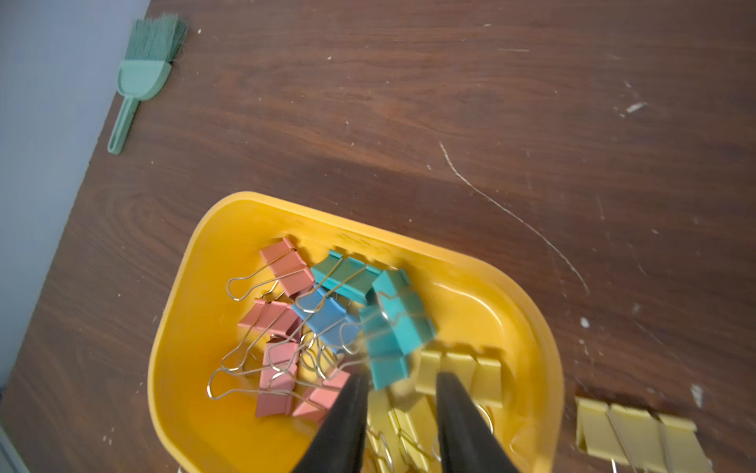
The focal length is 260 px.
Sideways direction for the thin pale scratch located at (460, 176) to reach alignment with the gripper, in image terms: left.
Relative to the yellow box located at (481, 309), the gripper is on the left.
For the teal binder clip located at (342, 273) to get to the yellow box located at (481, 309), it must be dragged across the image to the right.
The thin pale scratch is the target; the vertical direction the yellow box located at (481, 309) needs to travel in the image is up.
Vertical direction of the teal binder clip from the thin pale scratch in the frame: down
